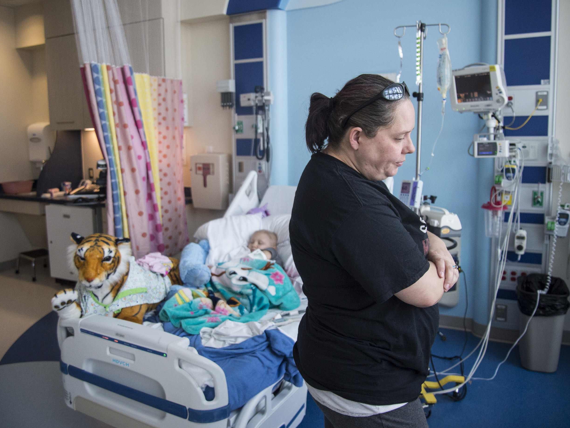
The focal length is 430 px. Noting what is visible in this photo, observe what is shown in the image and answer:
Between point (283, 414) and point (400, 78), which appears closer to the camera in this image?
point (283, 414)

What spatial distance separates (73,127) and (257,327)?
11.1 feet

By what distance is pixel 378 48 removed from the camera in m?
3.18

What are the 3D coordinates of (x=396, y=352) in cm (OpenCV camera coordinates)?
(25, 30, 94)

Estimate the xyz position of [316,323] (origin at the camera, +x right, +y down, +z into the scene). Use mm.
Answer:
(75, 263, 1017)

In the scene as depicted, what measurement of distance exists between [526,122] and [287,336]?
2101 mm

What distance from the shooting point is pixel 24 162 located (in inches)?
197

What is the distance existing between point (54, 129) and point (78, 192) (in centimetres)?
78

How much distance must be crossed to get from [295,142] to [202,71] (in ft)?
3.85

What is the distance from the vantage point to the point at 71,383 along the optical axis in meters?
1.88

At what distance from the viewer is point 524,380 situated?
8.15 ft

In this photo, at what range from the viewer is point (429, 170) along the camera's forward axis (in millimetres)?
3095

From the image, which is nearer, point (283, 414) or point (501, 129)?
point (283, 414)

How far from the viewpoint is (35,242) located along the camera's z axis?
494 cm

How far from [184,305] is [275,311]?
481mm

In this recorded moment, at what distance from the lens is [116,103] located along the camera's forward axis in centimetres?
292

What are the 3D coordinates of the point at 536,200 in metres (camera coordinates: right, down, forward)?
(1.65, -0.09, 2.78)

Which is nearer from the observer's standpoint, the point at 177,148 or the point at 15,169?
the point at 177,148

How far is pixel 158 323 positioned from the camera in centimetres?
212

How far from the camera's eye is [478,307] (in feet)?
9.85

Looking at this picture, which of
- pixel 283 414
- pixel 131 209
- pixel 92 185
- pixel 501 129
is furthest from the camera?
pixel 92 185

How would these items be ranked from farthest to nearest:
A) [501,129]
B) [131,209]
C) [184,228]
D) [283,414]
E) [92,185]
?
[92,185] > [184,228] > [131,209] > [501,129] > [283,414]

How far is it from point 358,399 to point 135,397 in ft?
3.67
